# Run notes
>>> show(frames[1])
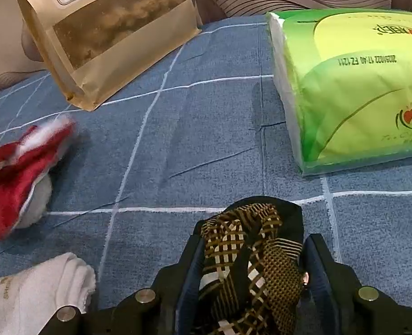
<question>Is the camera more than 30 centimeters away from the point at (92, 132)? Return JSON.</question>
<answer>{"answer": false}</answer>
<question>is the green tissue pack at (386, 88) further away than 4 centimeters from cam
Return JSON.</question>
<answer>{"answer": true}</answer>
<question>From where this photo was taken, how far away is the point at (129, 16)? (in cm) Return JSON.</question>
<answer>{"answer_cm": 24.5}</answer>
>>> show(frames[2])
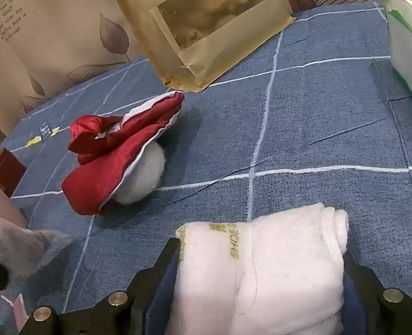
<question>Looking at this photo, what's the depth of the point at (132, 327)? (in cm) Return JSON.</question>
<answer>{"answer_cm": 6.9}</answer>
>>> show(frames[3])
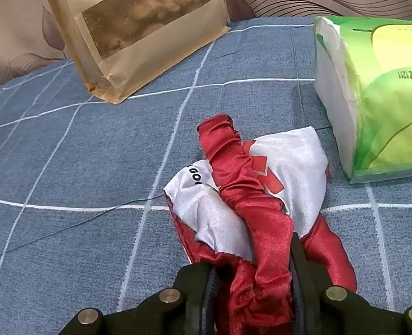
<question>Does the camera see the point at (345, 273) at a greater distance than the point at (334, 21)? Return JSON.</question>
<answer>{"answer": false}</answer>
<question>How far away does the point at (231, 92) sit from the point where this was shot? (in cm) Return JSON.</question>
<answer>{"answer_cm": 21.4}</answer>
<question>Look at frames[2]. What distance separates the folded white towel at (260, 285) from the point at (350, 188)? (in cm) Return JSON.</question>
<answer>{"answer_cm": 7.3}</answer>
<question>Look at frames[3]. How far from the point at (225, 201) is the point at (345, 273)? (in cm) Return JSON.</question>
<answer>{"answer_cm": 5.8}</answer>
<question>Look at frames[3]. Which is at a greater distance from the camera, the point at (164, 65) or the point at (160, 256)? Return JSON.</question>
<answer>{"answer": "point at (164, 65)"}</answer>
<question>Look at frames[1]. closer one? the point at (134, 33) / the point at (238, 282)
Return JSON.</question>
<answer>{"answer": "point at (238, 282)"}</answer>
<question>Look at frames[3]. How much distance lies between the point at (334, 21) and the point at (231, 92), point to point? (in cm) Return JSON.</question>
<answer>{"answer_cm": 10.5}</answer>
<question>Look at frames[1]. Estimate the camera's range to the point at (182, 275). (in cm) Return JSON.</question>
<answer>{"answer_cm": 8.9}</answer>
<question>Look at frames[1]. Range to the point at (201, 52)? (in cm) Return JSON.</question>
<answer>{"answer_cm": 27.4}</answer>
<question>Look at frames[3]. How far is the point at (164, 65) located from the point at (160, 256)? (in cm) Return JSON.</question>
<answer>{"answer_cm": 20.0}</answer>
